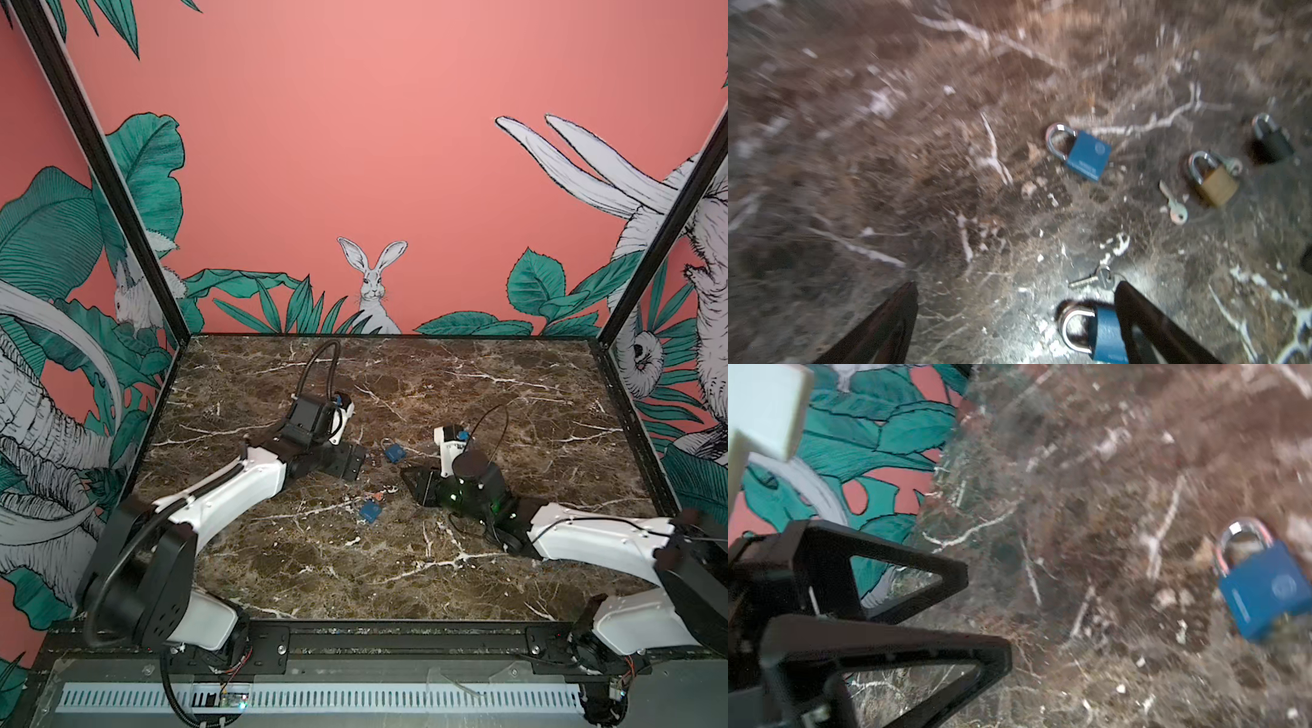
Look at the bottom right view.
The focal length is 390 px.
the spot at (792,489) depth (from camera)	0.632 m
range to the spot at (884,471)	0.702 m
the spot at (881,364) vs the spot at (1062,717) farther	the spot at (881,364)
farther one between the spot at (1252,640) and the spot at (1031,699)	the spot at (1031,699)
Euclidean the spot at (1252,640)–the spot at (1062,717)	0.136 m
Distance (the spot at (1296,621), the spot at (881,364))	0.706 m
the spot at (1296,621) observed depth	0.164 m
